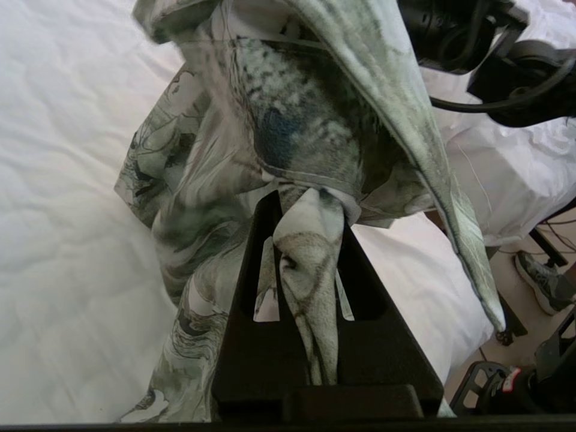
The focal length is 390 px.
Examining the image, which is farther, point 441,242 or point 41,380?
point 441,242

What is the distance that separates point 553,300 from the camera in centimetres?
177.7

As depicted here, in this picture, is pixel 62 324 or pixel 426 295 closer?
pixel 62 324

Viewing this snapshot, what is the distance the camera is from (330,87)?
121 millimetres

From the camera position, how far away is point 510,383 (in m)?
0.567

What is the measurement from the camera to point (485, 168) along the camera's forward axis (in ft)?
3.650

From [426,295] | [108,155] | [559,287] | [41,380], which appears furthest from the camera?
[559,287]

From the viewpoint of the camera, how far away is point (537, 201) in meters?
1.093

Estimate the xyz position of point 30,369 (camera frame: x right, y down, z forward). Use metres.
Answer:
(-0.236, 0.141, 0.338)

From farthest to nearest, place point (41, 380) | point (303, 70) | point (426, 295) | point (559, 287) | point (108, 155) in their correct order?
point (559, 287)
point (426, 295)
point (108, 155)
point (41, 380)
point (303, 70)

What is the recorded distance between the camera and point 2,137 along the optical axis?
428 mm

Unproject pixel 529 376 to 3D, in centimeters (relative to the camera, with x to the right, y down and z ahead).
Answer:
(32.8, 21.9, 54.9)

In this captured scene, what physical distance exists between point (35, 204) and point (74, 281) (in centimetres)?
10.0

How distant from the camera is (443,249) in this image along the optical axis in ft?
2.260

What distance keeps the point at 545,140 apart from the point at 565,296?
0.985 meters

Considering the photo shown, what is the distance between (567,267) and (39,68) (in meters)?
2.179

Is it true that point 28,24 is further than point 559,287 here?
No

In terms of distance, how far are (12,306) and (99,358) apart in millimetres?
98

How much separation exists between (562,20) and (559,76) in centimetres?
135.9

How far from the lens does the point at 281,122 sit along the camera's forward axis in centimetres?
11.8

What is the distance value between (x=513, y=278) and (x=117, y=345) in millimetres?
1851

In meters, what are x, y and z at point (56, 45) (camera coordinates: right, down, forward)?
(-0.317, -0.233, 0.513)

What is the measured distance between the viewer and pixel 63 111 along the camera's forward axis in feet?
1.562
